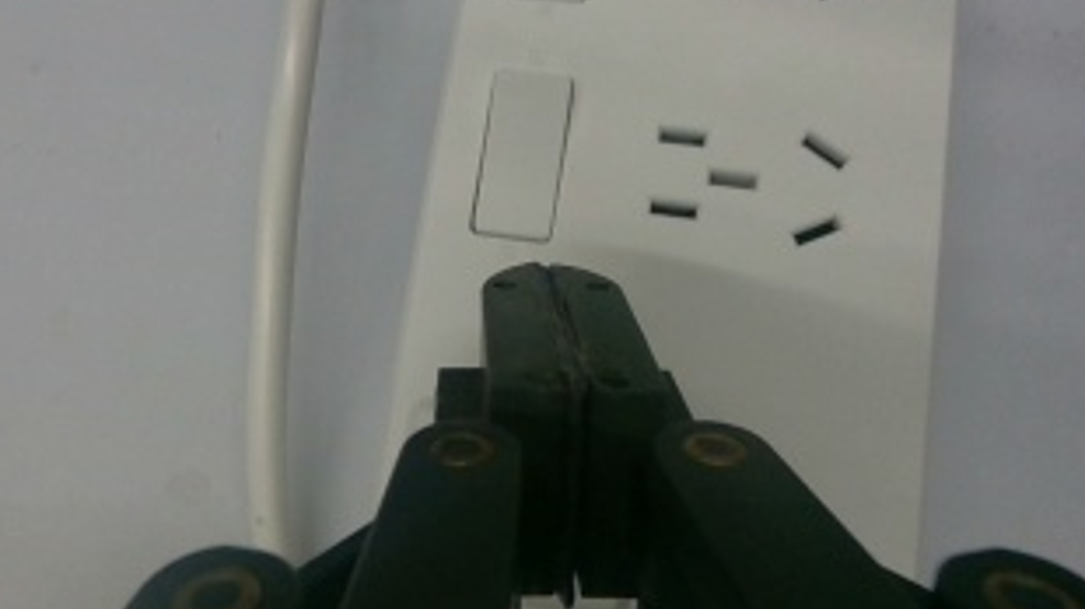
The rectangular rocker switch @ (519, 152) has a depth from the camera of thirteen centimetres.
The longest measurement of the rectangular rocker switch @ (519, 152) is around three centimetres.
